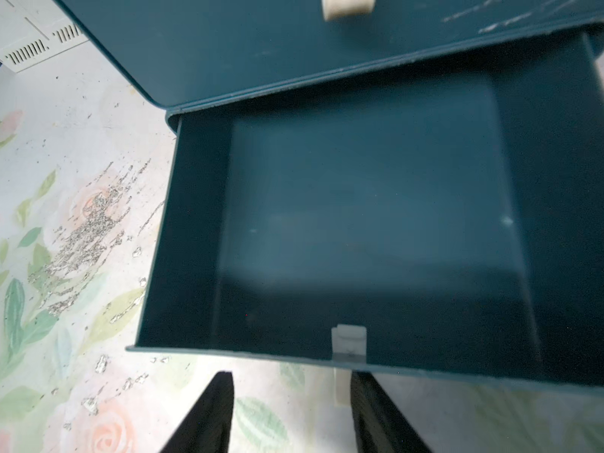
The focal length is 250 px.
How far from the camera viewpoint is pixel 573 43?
4.38 inches

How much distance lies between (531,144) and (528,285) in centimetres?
6.4

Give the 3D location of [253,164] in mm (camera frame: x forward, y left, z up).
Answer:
(185, 36, 42)

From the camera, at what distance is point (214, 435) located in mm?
70

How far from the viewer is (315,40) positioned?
9.8cm

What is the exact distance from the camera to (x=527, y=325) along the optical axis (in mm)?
132

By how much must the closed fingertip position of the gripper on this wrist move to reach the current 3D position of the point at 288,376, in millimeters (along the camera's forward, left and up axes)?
(53, 2, -28)

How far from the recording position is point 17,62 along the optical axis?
0.324 m

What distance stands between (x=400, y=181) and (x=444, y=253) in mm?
45

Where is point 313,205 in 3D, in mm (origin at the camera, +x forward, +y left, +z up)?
(166, -7, 12)

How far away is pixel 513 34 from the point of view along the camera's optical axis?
99 millimetres

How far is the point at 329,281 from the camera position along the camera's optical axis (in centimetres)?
15.3

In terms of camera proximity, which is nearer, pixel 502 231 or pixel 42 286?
pixel 502 231

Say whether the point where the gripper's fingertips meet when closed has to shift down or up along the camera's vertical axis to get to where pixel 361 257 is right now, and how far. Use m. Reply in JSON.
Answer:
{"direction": "up", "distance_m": 0.036}

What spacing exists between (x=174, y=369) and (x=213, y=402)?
112mm

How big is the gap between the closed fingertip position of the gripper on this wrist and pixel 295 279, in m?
0.068

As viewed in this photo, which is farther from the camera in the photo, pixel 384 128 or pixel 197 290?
pixel 384 128

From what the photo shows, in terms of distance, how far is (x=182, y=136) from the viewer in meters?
0.137

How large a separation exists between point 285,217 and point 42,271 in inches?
8.96

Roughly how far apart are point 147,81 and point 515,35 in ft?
0.477

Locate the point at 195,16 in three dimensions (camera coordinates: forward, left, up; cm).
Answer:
(8.8, 3.7, 6.8)

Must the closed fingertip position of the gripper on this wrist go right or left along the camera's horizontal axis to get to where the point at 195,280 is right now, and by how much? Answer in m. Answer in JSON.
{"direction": "left", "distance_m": 0.058}

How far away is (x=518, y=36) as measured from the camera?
10.0cm

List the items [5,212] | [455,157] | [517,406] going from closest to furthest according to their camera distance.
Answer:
[517,406]
[455,157]
[5,212]

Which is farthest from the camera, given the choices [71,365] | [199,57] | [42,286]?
[42,286]

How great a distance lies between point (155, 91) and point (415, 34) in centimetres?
11.0
